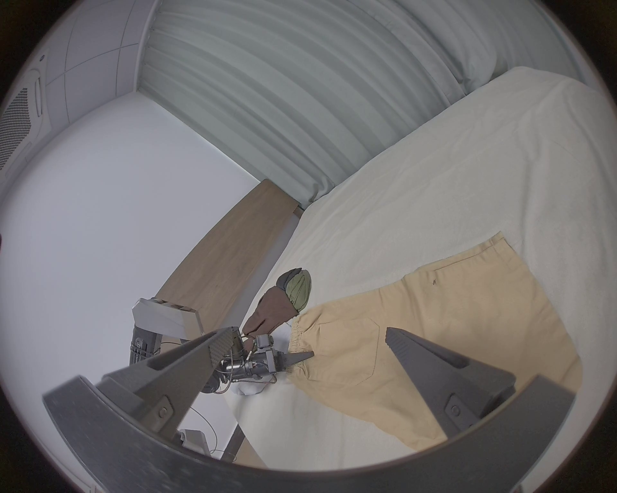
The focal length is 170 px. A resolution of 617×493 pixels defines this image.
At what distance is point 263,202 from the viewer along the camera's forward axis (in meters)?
1.318

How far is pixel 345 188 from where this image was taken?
1.027 m

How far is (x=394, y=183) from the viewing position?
567 millimetres

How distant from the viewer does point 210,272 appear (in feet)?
2.985

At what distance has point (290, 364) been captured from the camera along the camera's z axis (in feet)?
1.021

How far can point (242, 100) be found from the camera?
3.066 feet

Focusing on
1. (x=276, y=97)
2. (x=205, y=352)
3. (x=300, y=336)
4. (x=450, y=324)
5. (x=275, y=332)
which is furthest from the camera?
(x=276, y=97)

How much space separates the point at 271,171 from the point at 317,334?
133.5 centimetres

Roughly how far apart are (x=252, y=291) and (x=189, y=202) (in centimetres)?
78.2

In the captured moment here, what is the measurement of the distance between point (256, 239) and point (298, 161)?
2.261ft

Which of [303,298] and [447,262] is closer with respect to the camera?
[447,262]

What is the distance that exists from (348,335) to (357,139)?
3.768 ft

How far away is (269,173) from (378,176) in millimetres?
947

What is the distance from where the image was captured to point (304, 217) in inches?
51.86

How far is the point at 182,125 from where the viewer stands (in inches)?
44.84

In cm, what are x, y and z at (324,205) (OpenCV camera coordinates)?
(11.0, -28.4, 112.3)

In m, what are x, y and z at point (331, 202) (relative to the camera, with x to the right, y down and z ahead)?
(0.152, -0.288, 1.044)

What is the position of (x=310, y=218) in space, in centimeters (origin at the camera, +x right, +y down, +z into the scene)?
(2.0, -20.0, 115.8)

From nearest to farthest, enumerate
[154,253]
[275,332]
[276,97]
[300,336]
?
[300,336] < [275,332] < [154,253] < [276,97]

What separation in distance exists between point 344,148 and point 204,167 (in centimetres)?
112.2

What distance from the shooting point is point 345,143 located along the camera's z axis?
1010 mm

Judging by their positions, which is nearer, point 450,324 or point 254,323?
point 450,324

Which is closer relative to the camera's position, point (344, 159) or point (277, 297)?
point (277, 297)
